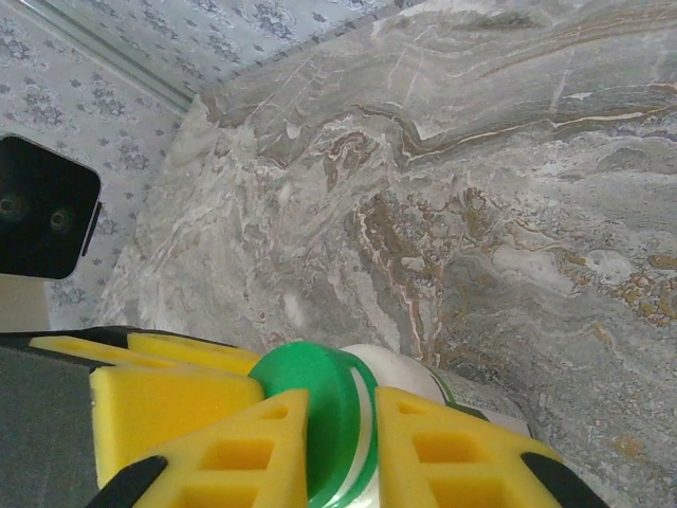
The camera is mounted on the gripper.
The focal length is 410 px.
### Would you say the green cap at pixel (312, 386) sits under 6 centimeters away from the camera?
no

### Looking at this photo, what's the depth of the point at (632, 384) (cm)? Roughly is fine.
14

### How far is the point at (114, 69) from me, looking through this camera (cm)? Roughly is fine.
63

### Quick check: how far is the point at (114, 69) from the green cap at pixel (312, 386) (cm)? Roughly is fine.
70

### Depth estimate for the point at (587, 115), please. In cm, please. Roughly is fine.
19

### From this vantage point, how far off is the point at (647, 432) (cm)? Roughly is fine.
14

